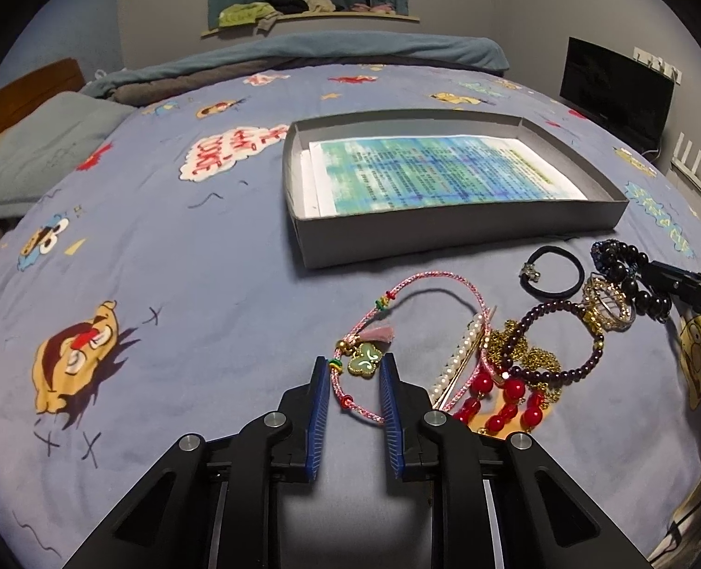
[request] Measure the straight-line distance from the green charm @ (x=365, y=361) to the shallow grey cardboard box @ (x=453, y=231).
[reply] approx 9.2 cm
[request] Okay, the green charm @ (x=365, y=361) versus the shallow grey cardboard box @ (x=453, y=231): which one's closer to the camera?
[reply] The green charm.
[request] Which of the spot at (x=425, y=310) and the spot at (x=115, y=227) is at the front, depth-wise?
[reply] The nearer one is the spot at (x=425, y=310).
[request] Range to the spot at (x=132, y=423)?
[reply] Somewhere near 9.2 cm.
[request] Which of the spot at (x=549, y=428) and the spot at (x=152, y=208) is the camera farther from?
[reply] The spot at (x=152, y=208), I'd say.
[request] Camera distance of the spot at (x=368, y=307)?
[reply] I'd estimate 14.3 cm.
